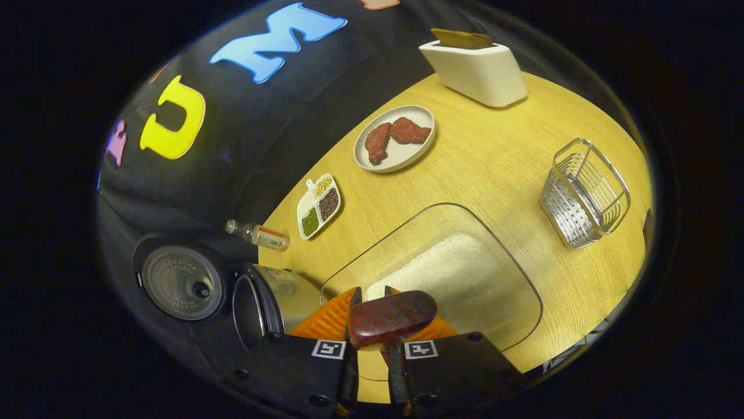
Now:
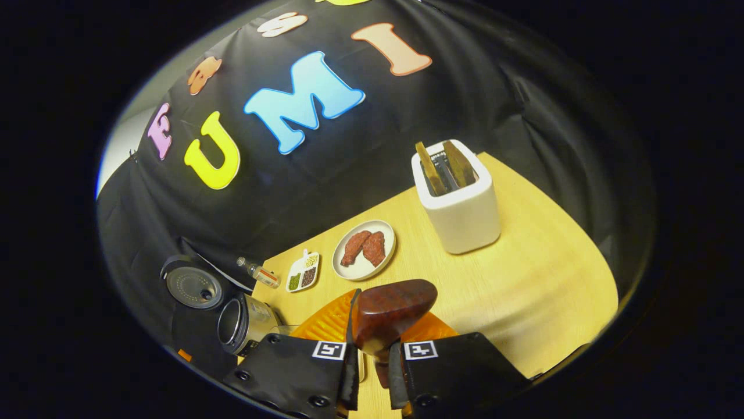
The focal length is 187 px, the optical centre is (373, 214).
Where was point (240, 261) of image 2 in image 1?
[230, 225]
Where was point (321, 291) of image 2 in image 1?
[356, 208]
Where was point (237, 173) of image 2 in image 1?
[202, 124]
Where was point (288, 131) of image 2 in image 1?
[264, 60]
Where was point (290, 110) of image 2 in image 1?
[266, 44]
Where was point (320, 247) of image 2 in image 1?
[328, 169]
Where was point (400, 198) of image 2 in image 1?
[403, 100]
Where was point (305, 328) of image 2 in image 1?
on the gripper
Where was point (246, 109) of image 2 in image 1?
[213, 60]
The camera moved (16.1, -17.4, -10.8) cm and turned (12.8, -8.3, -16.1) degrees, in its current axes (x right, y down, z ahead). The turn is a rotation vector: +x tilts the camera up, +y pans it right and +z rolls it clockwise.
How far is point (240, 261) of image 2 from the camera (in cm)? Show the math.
Match in image 1: (230, 225)
Lens distortion: too large to triangulate
Depth by eye ~ 54.1 cm
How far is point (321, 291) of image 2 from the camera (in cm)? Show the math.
Match in image 1: (356, 208)
Lens distortion: too large to triangulate
Depth by eye ~ 48.5 cm
